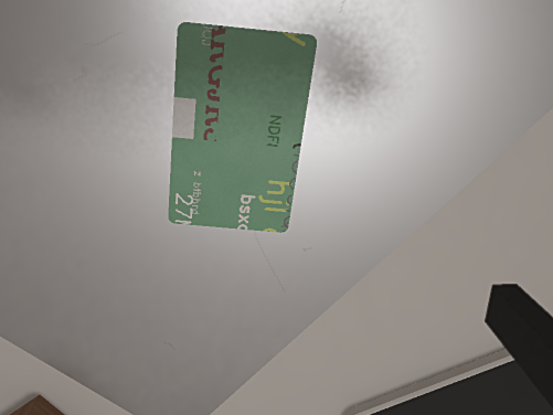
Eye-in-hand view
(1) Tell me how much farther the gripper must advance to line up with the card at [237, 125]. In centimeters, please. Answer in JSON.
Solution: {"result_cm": 11.8}
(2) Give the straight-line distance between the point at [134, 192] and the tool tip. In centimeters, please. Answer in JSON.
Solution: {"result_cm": 12.9}
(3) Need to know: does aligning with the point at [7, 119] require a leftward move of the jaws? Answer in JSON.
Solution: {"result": true}
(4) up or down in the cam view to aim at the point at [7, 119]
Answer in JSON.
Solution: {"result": "up"}
